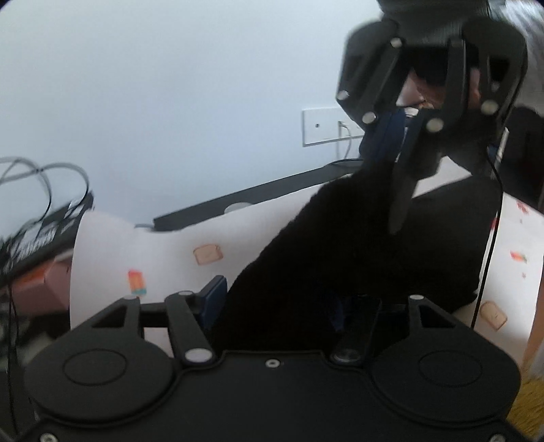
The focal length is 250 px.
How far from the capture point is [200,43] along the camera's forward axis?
0.400 m

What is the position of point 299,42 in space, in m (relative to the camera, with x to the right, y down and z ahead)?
(0.066, -0.432, 0.498)

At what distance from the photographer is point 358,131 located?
698 millimetres

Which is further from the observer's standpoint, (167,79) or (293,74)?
(293,74)

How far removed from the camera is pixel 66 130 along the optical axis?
336 millimetres

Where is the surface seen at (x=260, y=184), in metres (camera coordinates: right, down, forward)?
(-0.025, -0.085, 0.572)

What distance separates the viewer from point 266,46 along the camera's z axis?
1.534ft

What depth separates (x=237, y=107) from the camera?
501mm

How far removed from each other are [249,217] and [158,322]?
35.3 centimetres

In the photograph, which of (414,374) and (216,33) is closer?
(414,374)

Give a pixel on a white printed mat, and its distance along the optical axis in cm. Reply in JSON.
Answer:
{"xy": [163, 255], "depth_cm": 34.2}

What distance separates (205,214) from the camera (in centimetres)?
46.3

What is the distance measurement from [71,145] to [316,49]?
23.44 inches

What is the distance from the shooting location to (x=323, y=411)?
0.041 meters

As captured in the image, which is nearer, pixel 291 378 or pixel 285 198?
pixel 291 378

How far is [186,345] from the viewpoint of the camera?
63 millimetres

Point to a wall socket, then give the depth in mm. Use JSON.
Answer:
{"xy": [323, 127], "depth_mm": 632}

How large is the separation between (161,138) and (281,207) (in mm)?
272

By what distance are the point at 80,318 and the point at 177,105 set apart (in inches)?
16.07

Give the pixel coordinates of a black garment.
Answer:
(357, 251)
